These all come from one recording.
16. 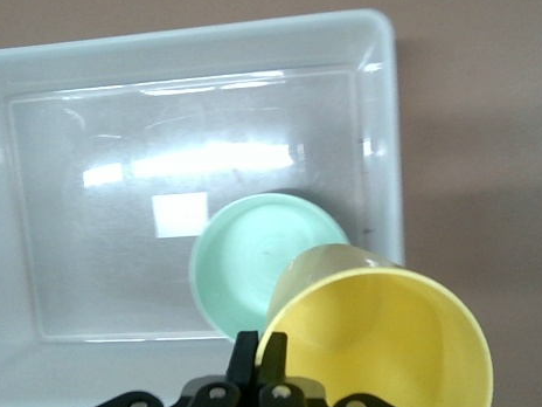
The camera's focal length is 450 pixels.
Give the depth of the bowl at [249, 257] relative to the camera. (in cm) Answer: 37.4 cm
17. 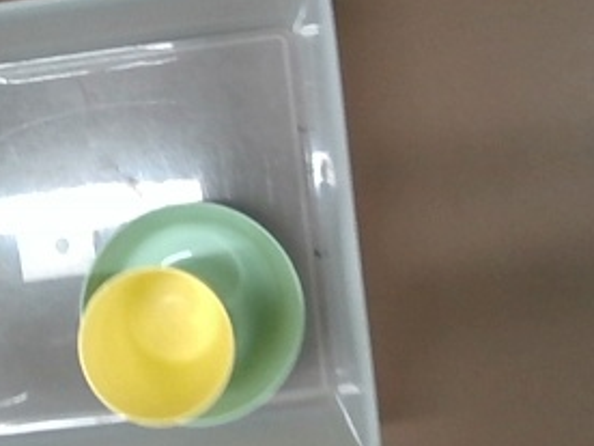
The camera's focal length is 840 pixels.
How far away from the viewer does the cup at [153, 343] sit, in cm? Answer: 40.7 cm
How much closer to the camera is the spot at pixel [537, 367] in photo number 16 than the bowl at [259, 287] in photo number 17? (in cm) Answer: 8.8 cm
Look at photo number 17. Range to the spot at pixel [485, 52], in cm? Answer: 49.0 cm
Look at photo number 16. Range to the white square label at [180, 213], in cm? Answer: 38.0 cm
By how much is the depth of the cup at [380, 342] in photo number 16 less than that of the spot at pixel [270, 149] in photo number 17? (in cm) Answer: 26.8 cm
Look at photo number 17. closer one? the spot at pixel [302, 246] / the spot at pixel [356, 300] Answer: The spot at pixel [356, 300]
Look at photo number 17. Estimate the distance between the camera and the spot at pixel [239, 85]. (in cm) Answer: 48.3 cm
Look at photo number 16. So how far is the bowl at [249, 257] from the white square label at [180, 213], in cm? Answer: 6.8 cm
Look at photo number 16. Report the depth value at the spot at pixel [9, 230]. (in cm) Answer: 39.0 cm
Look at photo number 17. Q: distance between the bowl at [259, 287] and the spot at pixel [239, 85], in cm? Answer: 12.0 cm
